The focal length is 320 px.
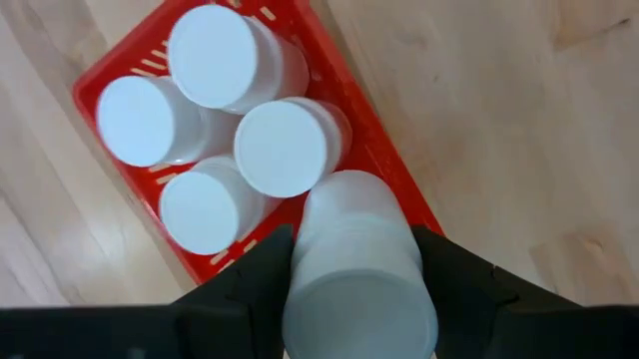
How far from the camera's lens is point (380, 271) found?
6.9 centimetres

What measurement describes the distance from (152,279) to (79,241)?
70 mm

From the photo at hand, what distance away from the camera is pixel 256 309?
2.43 inches

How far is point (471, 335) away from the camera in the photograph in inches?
2.70

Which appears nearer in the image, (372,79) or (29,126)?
(372,79)

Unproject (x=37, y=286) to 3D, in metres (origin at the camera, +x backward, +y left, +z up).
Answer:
(-0.282, 0.251, -0.092)

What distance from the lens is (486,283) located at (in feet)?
0.22

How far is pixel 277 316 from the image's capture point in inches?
3.05

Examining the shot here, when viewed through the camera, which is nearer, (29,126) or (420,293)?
(420,293)

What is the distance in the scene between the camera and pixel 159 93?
0.13 metres

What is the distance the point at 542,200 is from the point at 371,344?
0.17 meters

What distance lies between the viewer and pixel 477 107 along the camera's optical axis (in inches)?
7.28

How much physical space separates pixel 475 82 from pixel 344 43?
0.08m

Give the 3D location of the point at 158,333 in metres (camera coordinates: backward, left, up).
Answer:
(-0.035, 0.018, -0.016)

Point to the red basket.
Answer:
(343,150)

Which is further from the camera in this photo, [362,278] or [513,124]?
[513,124]

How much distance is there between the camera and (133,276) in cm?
25.8

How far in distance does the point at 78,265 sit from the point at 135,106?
21.2cm
